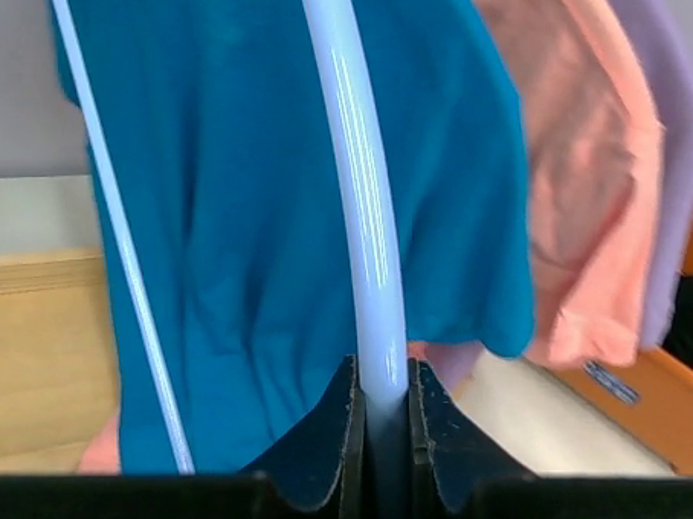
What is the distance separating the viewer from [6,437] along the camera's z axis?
0.573 m

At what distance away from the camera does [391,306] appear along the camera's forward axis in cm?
11.6

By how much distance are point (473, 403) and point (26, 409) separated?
1.514 feet

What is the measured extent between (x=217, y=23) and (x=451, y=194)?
18.6 centimetres

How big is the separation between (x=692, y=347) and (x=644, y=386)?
64 millimetres

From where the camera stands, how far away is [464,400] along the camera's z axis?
0.670 m

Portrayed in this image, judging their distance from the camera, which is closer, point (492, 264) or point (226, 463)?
point (492, 264)

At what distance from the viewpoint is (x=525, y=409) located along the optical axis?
672 mm

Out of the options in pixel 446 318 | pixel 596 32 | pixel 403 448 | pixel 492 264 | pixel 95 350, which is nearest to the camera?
pixel 403 448

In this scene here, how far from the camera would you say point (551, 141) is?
355 millimetres

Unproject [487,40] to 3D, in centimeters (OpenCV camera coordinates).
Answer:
(7.1, -10.9, 29.7)

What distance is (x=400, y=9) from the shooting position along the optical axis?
0.311 metres

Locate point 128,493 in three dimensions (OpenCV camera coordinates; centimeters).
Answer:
(-1.2, 1.3, 3.4)

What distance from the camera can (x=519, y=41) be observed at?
0.345 meters

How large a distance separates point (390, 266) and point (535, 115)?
27.4cm

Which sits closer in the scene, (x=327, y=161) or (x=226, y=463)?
(x=327, y=161)

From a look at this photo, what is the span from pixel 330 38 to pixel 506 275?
272 millimetres

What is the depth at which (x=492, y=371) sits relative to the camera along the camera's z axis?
0.699m

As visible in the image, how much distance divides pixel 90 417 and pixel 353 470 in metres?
0.580

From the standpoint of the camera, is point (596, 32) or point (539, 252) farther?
point (539, 252)

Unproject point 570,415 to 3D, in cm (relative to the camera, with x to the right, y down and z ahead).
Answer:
(26.5, 18.6, 67.4)

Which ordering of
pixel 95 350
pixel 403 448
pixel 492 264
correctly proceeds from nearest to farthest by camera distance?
pixel 403 448, pixel 492 264, pixel 95 350

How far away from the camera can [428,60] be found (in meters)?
0.315
